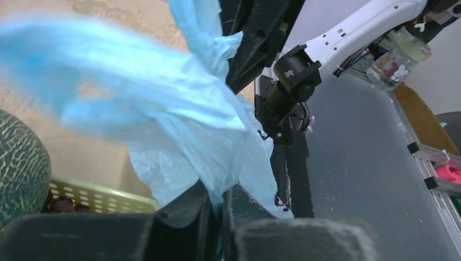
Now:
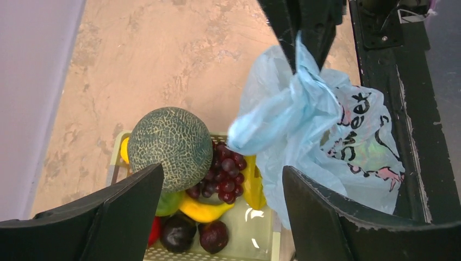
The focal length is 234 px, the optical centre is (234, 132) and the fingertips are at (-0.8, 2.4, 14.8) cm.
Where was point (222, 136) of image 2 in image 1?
[72, 187]
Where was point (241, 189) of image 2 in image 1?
out of view
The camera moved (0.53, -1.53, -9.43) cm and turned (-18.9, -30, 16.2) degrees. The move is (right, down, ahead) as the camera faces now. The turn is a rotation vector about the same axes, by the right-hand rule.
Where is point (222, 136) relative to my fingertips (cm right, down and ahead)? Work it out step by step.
Match in image 1: (72, 187)
Lens distortion: small
Without the rotation = (72, 187) rotated by (18.9, 30, -16.2) degrees = (224, 125)
Parallax in y = 125 - 136 = -11 px
Pixels from centre = 125 - 132 = -7 px
Depth = (focal length * move down - pixels from centre * move ahead) / parallax = (234 * (-1.53) - (-7) * (-9.43)) / (-11) = (-358.02 - 66.01) / (-11) = -424.03 / (-11) = 38.5 cm
Right of the camera = (x - centre x) * depth / focal length = (222 - 234) * 38.5 / 234 = -2.0 cm
Down from the camera = (y - centre y) * depth / focal length = (136 - 132) * 38.5 / 234 = 0.7 cm
Offset = (right, down, depth) - fingertips = (-2.0, 0.7, 38.5) - (-0.8, 2.4, 14.8) = (-1.2, -1.7, 23.7) cm
If I closed now, would that point be between the fingertips? no
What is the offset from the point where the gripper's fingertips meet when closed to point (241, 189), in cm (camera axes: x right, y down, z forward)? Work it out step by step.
Match in image 1: out of view, so can't triangulate
Estimated depth ≈ 38.4 cm
Right of the camera = (x - centre x) * depth / focal length = (241 - 234) * 38.4 / 234 = 1.1 cm
Down from the camera = (y - centre y) * depth / focal length = (189 - 132) * 38.4 / 234 = 9.4 cm
Offset = (right, down, depth) - fingertips = (1.1, 9.4, 38.4) - (-0.8, 2.4, 14.8) = (1.9, 7.0, 23.6) cm
If I closed now, would that point be between the fingertips? no
